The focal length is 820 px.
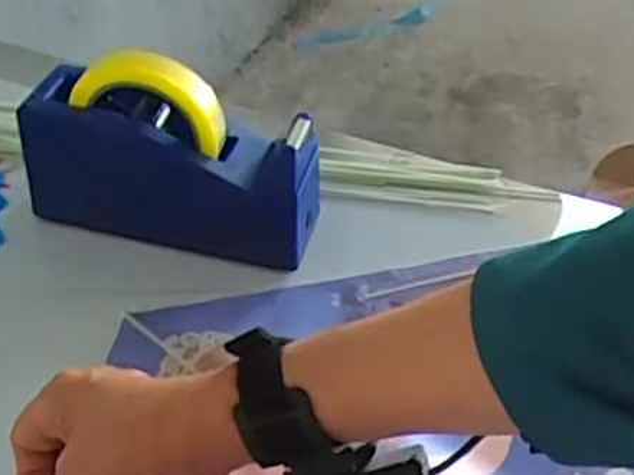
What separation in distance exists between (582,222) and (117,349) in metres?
0.369

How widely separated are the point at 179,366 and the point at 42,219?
0.565 feet

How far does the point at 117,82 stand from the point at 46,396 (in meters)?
0.219

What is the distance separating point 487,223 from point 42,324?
0.331m

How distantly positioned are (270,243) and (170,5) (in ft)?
2.881

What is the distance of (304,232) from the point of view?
567mm

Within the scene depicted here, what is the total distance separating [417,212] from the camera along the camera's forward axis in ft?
2.089

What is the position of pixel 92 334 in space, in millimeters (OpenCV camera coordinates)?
(-144, 62, 523)

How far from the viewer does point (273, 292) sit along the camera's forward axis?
54.8 cm

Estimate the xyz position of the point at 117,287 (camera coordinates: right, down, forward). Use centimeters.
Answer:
(-13.5, 3.4, 55.4)

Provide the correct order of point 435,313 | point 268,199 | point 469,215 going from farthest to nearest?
point 469,215, point 268,199, point 435,313

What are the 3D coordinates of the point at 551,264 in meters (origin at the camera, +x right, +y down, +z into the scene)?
(0.081, 0.009, 0.289)

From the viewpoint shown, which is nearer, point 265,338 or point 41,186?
point 265,338

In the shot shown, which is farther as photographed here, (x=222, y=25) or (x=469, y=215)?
(x=222, y=25)

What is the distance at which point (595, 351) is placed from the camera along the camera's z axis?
27.7cm

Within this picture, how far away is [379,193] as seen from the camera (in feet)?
2.115

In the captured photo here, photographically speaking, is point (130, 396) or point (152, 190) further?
point (152, 190)

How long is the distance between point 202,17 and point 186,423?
1208 mm

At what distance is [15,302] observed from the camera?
54.0cm

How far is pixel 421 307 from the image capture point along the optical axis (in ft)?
1.064

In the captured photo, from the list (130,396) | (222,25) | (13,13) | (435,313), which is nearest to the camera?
(435,313)

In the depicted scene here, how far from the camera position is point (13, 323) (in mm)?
530

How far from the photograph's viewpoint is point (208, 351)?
0.511 m
